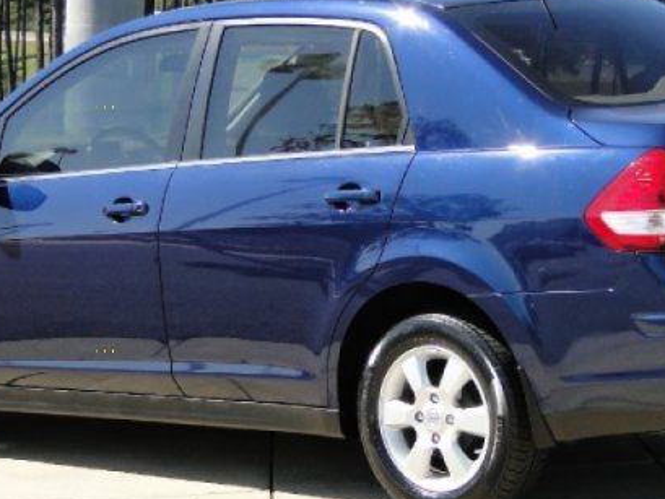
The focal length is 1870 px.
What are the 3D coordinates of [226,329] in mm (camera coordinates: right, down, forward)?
(-362, 273, 6436)

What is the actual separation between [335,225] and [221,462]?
5.17ft

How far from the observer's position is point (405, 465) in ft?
19.7

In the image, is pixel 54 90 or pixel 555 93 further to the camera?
pixel 54 90

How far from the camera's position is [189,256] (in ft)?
21.4

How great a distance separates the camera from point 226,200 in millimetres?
6429

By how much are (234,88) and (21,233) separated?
106cm

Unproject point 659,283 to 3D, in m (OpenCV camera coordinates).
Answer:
(0.95, 0.10, 5.40)

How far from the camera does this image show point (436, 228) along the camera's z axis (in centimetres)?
583

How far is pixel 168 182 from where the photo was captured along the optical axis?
6.65 m

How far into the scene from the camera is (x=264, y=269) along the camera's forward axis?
629 cm

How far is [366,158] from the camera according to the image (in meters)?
6.11

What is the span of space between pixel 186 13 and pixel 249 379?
1.44m

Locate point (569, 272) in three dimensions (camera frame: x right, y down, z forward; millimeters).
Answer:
(707, 68, 5547)

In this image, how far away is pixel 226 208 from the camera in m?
6.42

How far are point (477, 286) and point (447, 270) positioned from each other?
0.37ft

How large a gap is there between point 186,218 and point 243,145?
322 millimetres

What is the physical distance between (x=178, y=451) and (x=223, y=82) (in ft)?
5.55

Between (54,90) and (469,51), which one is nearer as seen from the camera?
(469,51)

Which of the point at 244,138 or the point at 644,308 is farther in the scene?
the point at 244,138

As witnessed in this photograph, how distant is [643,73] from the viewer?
617 cm
